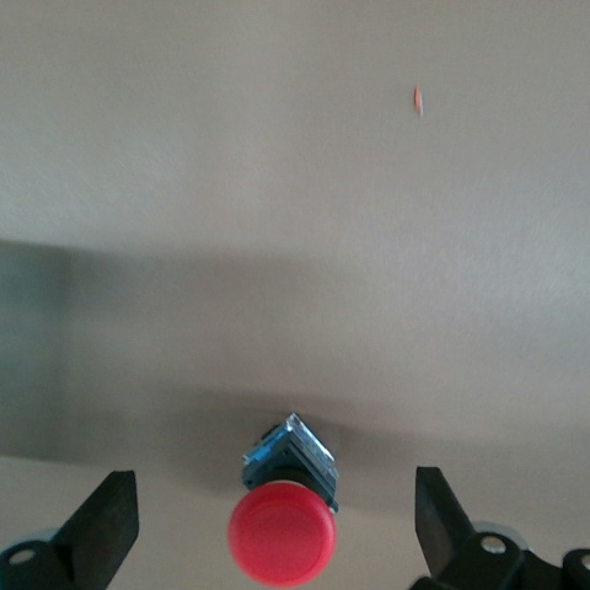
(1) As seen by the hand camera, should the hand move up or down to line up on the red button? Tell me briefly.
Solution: Down, in its own frame.
